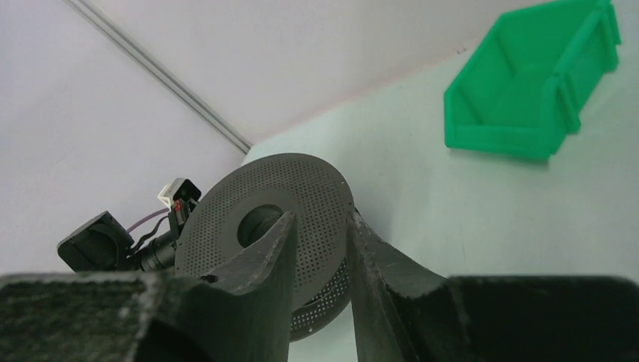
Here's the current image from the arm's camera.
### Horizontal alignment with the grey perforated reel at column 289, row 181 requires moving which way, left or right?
left

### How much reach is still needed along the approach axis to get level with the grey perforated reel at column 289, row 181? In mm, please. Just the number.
143

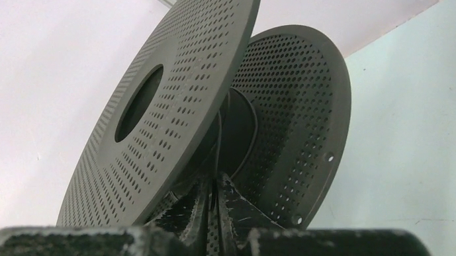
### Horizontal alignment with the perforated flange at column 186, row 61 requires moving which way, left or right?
left

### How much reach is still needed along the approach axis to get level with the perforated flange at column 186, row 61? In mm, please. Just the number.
41

